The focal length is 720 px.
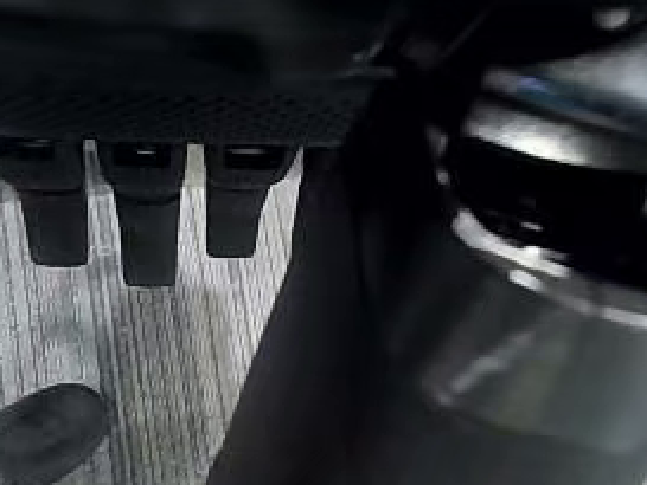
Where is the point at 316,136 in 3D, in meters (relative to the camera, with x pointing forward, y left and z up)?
(0.080, 0.001, 0.012)

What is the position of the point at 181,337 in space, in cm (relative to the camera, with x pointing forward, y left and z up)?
(60.7, 12.3, -8.2)

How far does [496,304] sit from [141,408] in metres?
0.570

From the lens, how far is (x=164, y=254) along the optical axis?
0.202 metres

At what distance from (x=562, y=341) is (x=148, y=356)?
573 mm

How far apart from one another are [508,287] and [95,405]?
0.551m

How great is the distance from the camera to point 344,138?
0.235 ft

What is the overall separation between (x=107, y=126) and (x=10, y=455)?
19.37 inches

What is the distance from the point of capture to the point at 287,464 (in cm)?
6.2

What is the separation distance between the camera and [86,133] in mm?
81

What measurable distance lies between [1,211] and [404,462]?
590 millimetres

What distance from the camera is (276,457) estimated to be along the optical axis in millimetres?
63

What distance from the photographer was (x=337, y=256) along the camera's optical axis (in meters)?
0.062

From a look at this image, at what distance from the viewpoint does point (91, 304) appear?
23.03 inches

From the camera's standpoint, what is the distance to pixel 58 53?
0.199ft

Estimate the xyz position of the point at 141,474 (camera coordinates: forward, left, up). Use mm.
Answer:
(568, 149, -190)

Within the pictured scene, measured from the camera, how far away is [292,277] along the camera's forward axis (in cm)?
7.0
